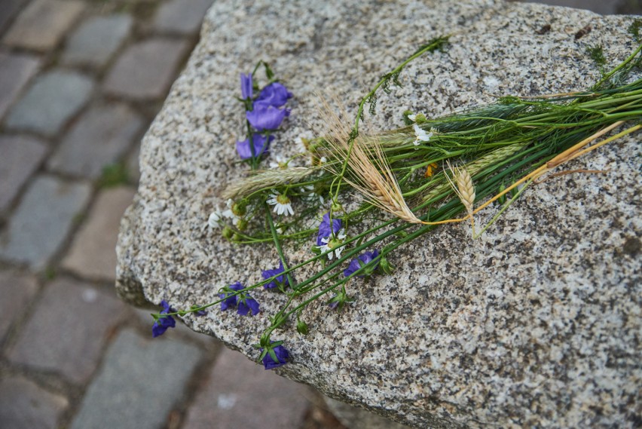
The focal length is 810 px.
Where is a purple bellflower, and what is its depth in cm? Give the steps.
Pixel: (266, 116)
Endpoints: (246, 117), (289, 114)
Apparent size = √((289 − 246)² + (117 − 114)²) = 43 px
Actual size ≈ 3.5 cm
Depth = focal length × actual size ÷ apparent size = 810 × 3.5 ÷ 43 = 65.9 cm
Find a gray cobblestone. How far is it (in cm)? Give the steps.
Pixel: (68, 330)
Endpoints: (22, 365), (105, 294)
Apparent size = √((105 − 22)² + (365 − 294)²) = 109 px
Actual size ≈ 12.9 cm
Depth = focal length × actual size ÷ apparent size = 810 × 12.9 ÷ 109 = 95.9 cm
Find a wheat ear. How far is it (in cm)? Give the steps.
Pixel: (366, 167)
Endpoints: (319, 96), (408, 222)
Apparent size = √((408 − 319)² + (222 − 96)²) = 154 px
Actual size ≈ 11.0 cm
Depth = focal length × actual size ÷ apparent size = 810 × 11.0 ÷ 154 = 57.9 cm
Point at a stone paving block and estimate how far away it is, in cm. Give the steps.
Pixel: (136, 383)
Endpoints: (71, 428), (191, 345)
Apparent size = √((191 − 71)² + (428 − 345)²) = 146 px
Actual size ≈ 16.2 cm
Depth = focal length × actual size ÷ apparent size = 810 × 16.2 ÷ 146 = 89.9 cm
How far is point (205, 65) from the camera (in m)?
0.72
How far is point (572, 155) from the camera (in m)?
0.56
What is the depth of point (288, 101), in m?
0.68
